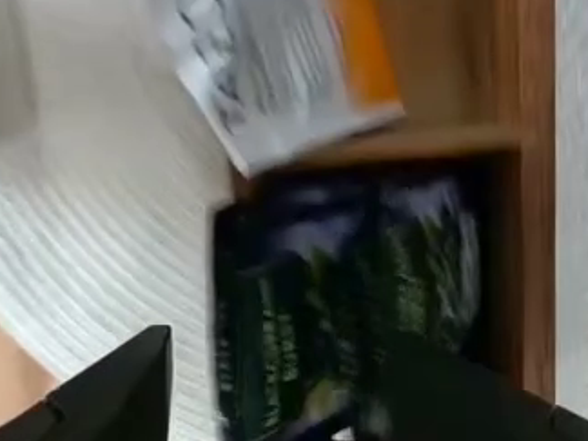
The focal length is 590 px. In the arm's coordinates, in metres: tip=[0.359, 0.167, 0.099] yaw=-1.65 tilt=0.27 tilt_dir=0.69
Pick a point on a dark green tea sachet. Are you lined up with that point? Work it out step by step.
Dark green tea sachet: at (342, 316)
Where the gripper would land: (305, 320)
Offset right in the picture ≈ 0.008 m
Offset up in the picture ≈ 0.000 m
Picture right, in the arm's axes = (cos(yaw), sin(yaw)) = (cos(-1.65), sin(-1.65)) = (-0.079, -0.997)
Picture up, in the arm's axes = (-sin(yaw), cos(yaw)) = (0.997, -0.079)
Move = offset right * picture right + offset up * picture up = 0.008 * (-0.079, -0.997) + 0.000 * (0.997, -0.079) = (-0.001, -0.008) m
Goal = tip + move = (0.359, 0.167) + (-0.001, -0.008) = (0.358, 0.159) m
Length of the move = sqrt((-0.001)^2 + (-0.008)^2) = 0.008 m
Lined up (within 0.02 m)? 0.008 < 0.02, so yes
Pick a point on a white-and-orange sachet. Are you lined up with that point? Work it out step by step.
White-and-orange sachet: at (271, 26)
Where the gripper would land: (305, 320)
Offset right in the picture ≈ -0.009 m
Offset up in the picture ≈ 0.067 m
Picture right, in the arm's axes = (cos(yaw), sin(yaw)) = (cos(-1.65), sin(-1.65)) = (-0.079, -0.997)
Picture up, in the arm's axes = (-sin(yaw), cos(yaw)) = (0.997, -0.079)
Move = offset right * picture right + offset up * picture up = -0.009 * (-0.079, -0.997) + 0.067 * (0.997, -0.079) = (0.068, 0.004) m
Goal = tip + move = (0.359, 0.167) + (0.068, 0.004) = (0.427, 0.171) m
Length of the move = sqrt(0.068^2 + 0.004^2) = 0.068 m
Lined up (within 0.02 m)? 0.068 >= 0.02, so no
